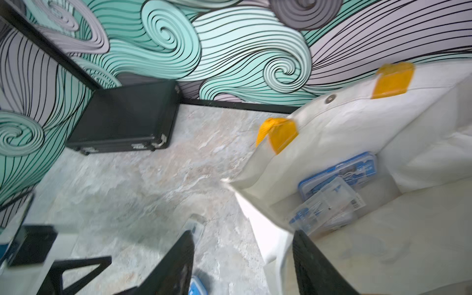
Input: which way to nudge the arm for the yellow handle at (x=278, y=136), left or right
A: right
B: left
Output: A
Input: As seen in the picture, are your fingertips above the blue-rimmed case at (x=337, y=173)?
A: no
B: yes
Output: A
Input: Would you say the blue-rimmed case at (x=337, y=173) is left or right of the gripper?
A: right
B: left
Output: A
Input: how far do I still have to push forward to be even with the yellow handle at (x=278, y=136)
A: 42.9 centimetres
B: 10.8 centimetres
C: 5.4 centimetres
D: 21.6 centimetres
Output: B
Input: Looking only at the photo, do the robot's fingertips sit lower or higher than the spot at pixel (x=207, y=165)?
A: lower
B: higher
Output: A
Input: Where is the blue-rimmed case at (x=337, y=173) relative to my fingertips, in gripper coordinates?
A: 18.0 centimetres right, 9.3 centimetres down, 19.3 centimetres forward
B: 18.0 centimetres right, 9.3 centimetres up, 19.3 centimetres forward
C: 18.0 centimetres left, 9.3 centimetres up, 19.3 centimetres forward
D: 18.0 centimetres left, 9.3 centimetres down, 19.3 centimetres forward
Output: A
